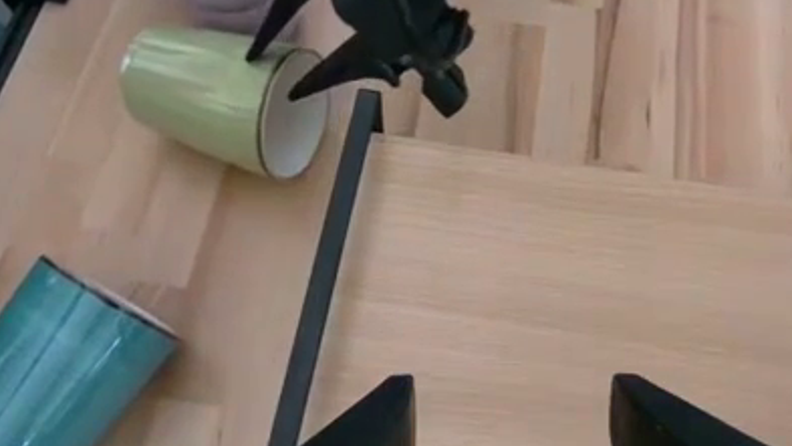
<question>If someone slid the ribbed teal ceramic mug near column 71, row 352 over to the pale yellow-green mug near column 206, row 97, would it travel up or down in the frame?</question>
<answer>Up</answer>
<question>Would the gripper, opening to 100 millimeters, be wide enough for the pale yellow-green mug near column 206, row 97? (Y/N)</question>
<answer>Y</answer>
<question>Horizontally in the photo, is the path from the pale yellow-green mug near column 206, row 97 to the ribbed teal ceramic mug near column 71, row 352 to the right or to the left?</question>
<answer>Left</answer>
